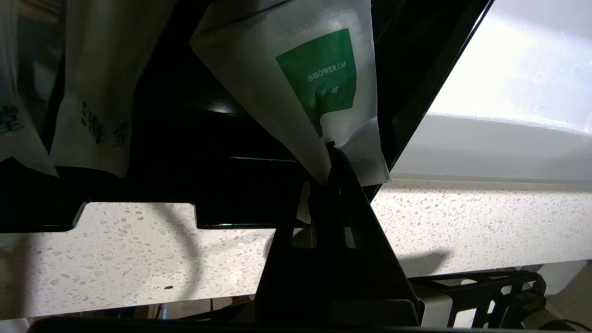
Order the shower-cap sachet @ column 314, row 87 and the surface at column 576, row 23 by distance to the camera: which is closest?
the shower-cap sachet @ column 314, row 87

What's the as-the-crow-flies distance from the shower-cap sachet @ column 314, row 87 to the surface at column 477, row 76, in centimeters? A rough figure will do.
32 cm

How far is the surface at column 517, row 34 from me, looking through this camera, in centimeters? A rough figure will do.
33 cm

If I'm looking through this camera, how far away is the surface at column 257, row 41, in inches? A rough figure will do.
4 in

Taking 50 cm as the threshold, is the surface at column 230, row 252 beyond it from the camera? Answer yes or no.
no

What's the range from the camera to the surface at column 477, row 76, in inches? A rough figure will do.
13 in

